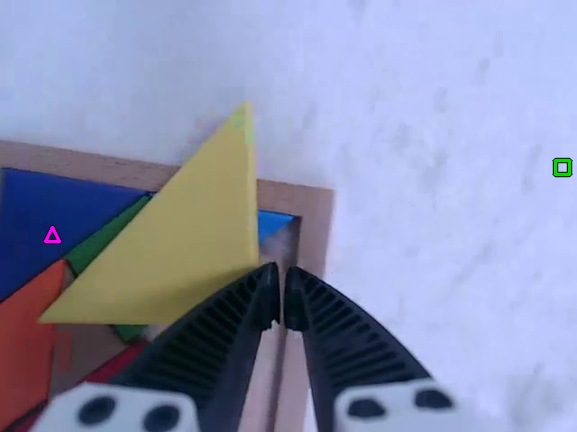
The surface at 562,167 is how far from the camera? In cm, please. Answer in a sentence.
It's roughly 14.9 centimeters from the lens.
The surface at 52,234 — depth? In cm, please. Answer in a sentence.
The surface at 52,234 sits about 14.6 centimeters away.
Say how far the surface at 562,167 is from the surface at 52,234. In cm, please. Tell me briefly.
Best guess: 18.5 centimeters.
